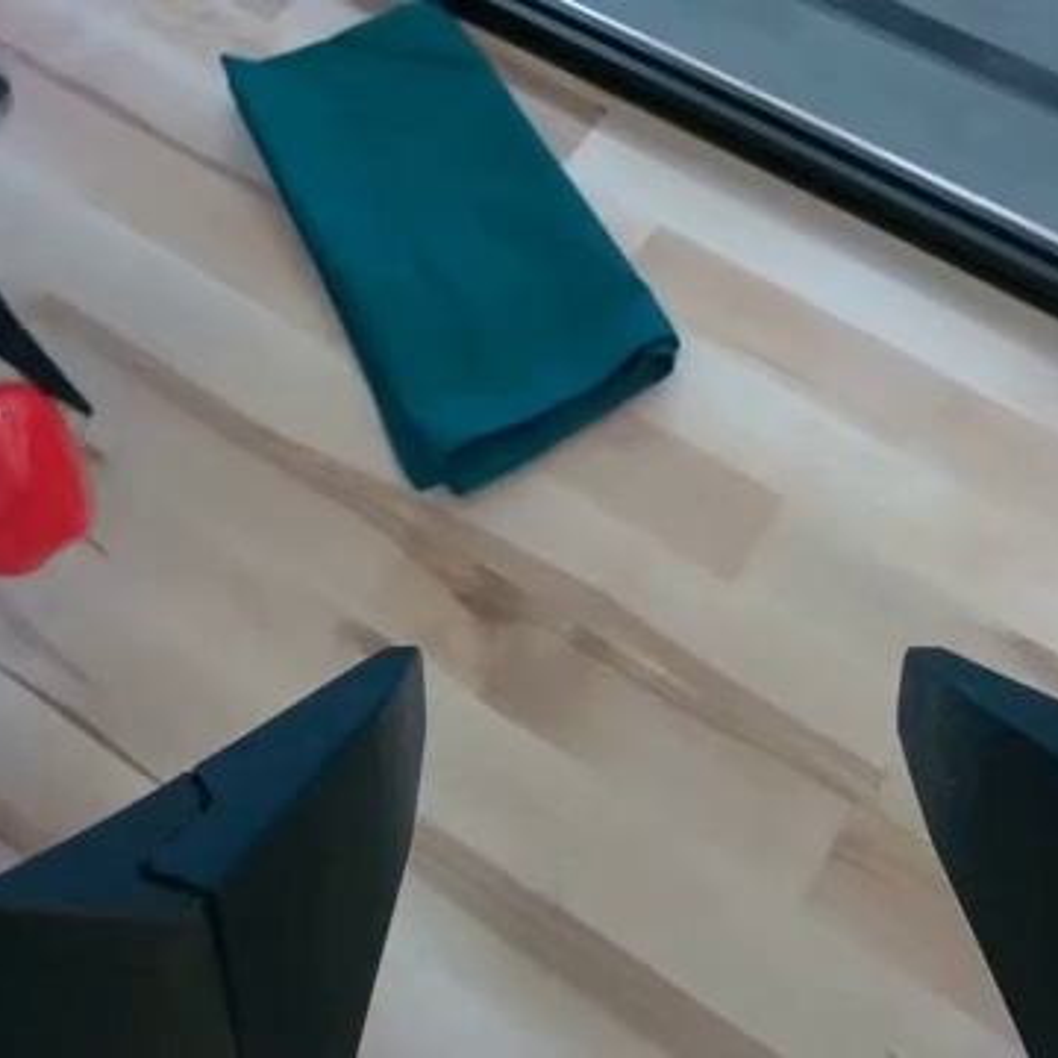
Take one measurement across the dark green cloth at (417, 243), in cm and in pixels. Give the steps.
Actual size: about 11.4 cm
Endpoints: (328, 284), (564, 177)
Apparent size = sqrt((564 - 328)^2 + (284 - 177)^2) = 259 px
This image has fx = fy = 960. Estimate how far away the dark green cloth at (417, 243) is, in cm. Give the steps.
Depth = focal length * actual size / apparent size = 960 * 11.4 / 259 = 42.3 cm
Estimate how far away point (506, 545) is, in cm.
37.4
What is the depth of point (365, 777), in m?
0.082
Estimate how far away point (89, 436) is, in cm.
38.7
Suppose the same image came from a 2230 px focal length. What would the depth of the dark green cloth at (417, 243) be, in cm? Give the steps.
Depth = focal length * actual size / apparent size = 2230 * 11.4 / 259 = 98.2 cm
